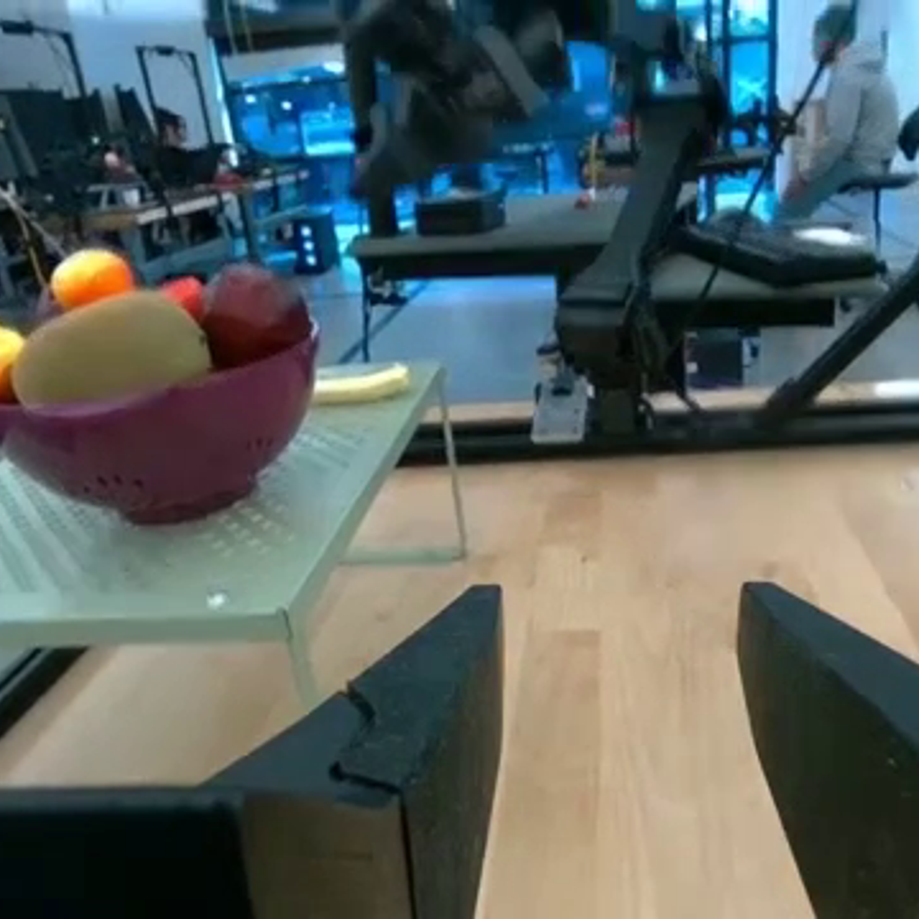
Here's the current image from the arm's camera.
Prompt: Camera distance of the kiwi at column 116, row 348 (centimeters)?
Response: Around 30.5 centimeters.

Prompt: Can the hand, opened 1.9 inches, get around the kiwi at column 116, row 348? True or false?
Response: True.

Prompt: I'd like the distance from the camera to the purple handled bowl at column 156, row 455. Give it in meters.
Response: Around 0.319 meters.

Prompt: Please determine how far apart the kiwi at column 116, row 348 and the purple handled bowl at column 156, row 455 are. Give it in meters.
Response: Around 0.043 meters.

